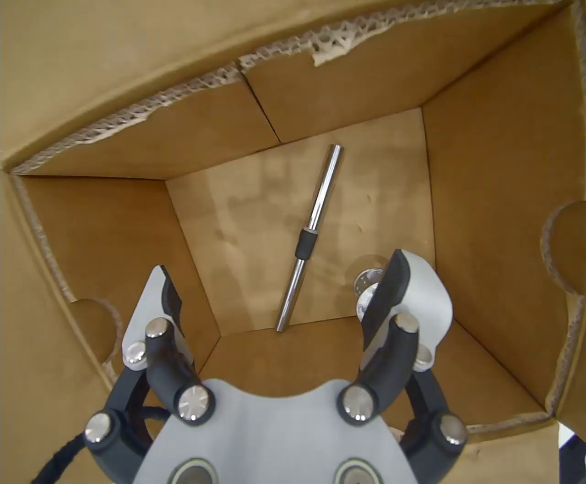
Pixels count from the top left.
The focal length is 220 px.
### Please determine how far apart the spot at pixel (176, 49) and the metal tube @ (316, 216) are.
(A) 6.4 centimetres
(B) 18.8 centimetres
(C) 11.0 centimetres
B

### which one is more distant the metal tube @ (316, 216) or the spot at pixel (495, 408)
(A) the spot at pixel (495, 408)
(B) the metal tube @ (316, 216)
B

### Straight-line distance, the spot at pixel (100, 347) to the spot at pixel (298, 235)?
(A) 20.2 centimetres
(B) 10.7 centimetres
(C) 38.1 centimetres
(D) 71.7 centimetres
A

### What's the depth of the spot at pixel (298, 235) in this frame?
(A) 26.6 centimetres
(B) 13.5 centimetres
A

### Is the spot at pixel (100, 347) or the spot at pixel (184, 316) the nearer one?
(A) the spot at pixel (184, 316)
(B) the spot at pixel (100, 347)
B

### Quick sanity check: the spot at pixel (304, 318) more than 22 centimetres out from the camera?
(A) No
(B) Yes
B

